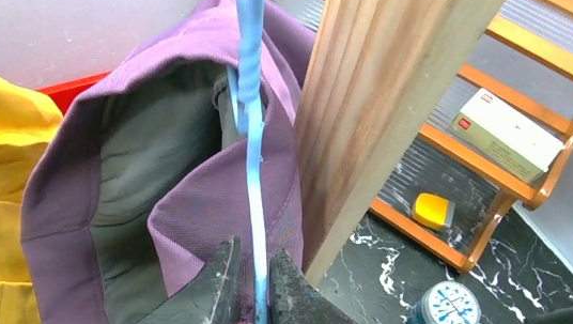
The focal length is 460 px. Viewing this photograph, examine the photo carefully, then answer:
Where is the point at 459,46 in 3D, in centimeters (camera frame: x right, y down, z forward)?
(4.0, -2.7, 11.2)

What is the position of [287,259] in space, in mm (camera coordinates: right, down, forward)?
(0, 26, 122)

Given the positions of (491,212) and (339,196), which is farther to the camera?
(491,212)

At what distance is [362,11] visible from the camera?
0.131 m

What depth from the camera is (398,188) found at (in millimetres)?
701

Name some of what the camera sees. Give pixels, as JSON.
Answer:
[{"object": "hanger", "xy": [253, 179]}]

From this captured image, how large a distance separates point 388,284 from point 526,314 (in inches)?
7.58

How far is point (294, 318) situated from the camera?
8.3cm

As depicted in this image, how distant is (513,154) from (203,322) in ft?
1.744

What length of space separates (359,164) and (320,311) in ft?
0.250

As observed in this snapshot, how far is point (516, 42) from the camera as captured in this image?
18.39 inches

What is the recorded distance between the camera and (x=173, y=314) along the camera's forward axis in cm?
8.3

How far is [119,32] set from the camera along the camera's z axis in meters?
0.651

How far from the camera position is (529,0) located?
1.701 ft

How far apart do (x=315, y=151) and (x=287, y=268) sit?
79 mm

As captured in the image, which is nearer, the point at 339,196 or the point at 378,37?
the point at 378,37

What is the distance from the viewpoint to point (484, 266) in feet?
2.160

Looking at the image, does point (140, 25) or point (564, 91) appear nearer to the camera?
point (564, 91)
